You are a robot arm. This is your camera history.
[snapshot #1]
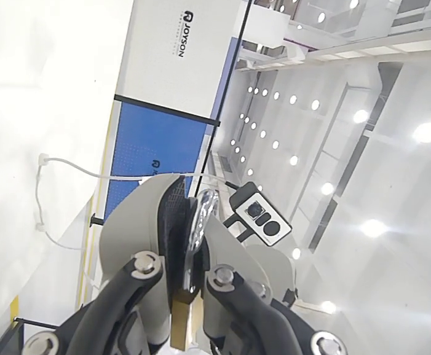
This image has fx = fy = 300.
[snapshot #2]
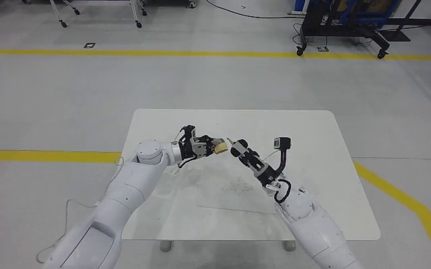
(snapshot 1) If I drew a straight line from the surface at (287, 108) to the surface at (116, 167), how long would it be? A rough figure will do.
Straight line: 8.2 m.
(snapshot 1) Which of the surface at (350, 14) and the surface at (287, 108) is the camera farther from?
The surface at (287, 108) is the more distant one.
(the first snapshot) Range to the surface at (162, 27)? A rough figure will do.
Its depth is about 2.8 m.
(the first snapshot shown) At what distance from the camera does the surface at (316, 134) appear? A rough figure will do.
Approximately 9.7 m.
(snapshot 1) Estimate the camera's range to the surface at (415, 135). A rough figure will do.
6.9 m, roughly.
